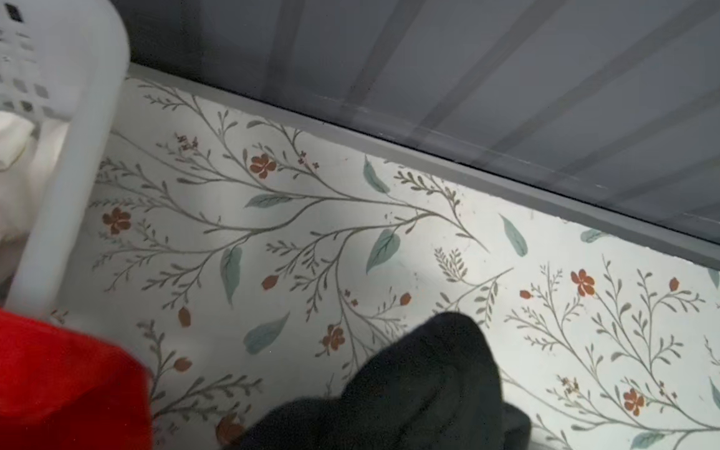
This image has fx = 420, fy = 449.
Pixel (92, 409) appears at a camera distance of 12.9 cm.
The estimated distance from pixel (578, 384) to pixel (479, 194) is 13.1 cm.
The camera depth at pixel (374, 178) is 29.0 cm.
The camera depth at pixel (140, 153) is 24.0 cm.
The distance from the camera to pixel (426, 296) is 28.2 cm.
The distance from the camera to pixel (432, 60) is 24.6 cm.
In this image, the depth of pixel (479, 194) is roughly 31.6 cm.
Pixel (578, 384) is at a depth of 30.3 cm.
